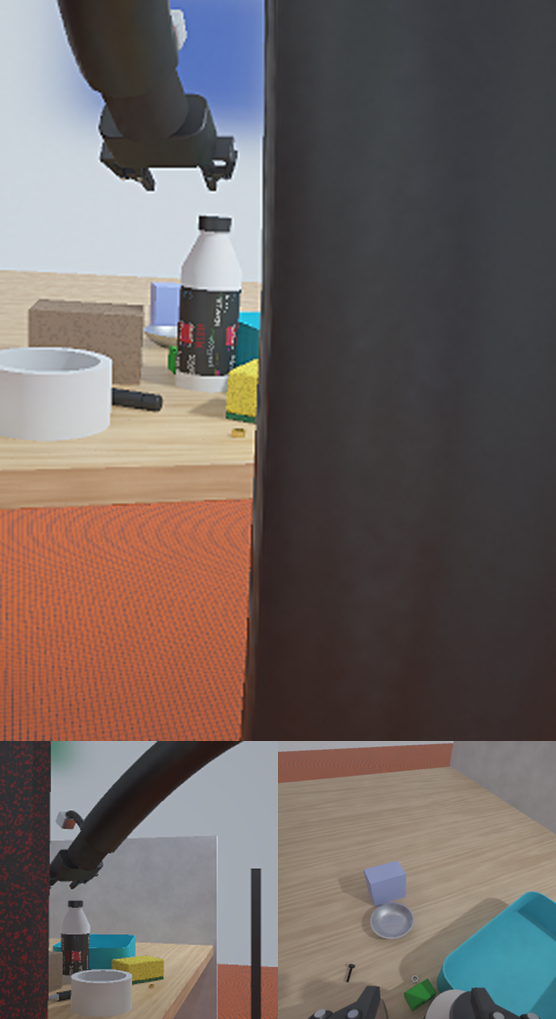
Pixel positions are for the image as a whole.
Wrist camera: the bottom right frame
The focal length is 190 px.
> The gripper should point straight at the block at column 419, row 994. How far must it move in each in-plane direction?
Left: 0.7 cm, then down: 10.8 cm
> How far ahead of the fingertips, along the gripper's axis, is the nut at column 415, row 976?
15.6 cm
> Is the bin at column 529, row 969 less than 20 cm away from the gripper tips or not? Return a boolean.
False
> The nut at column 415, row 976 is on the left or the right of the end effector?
Left
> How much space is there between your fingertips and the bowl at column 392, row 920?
24.7 cm
